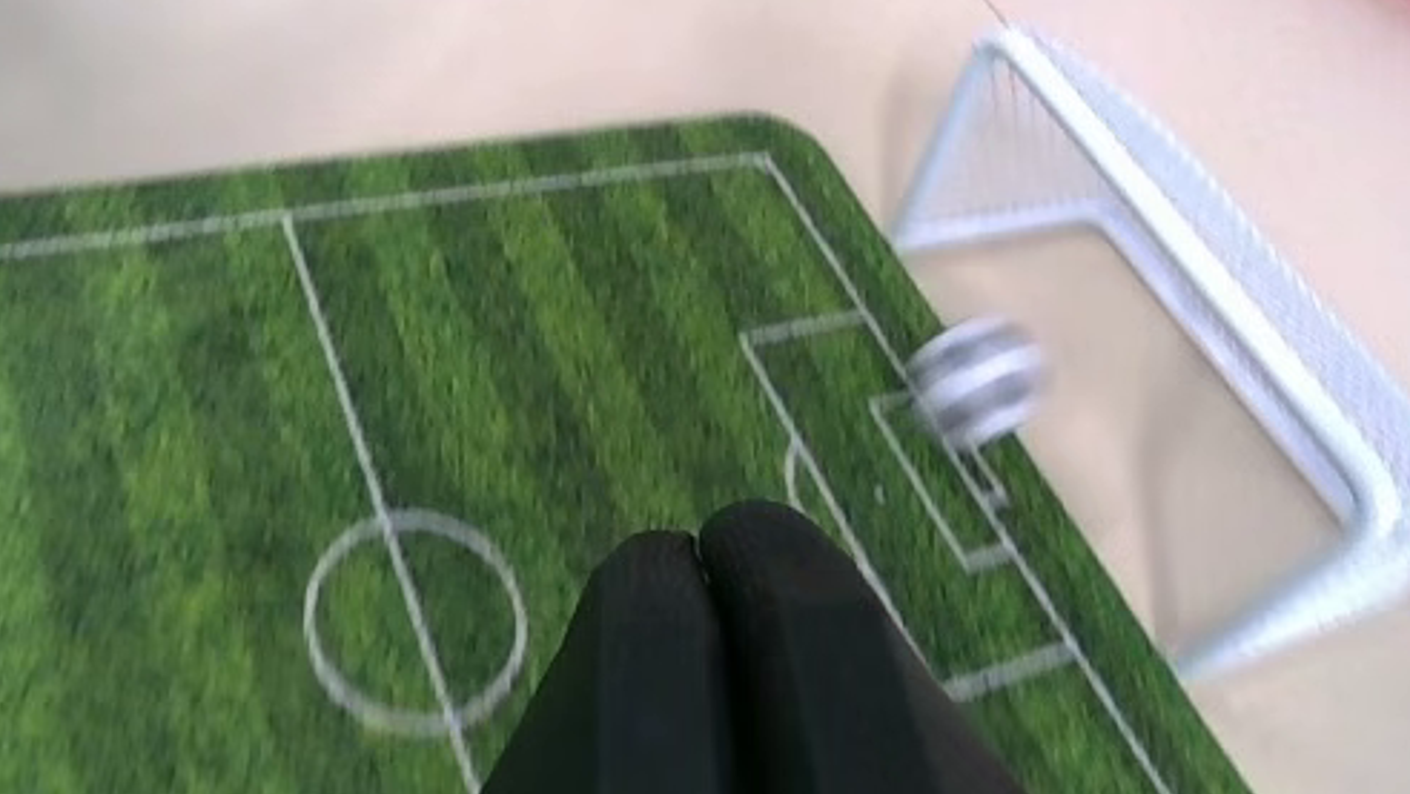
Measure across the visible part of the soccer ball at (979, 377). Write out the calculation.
Actual size: about 2.3 cm
Edge pixels: (961, 322), (999, 436)
Size in the image = sqrt((999 - 961)^2 + (436 - 322)^2) = 120 px
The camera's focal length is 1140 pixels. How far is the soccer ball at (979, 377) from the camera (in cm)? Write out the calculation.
Distance from the camera = focal length * actual size / size in the image = 1140 * 2.3 / 120 = 21.9 cm
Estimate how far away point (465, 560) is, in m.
0.166
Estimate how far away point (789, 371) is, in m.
0.204
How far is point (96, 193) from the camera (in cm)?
19.0
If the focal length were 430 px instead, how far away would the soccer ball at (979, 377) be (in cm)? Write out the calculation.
Distance from the camera = focal length * actual size / size in the image = 430 * 2.3 / 120 = 8.2 cm
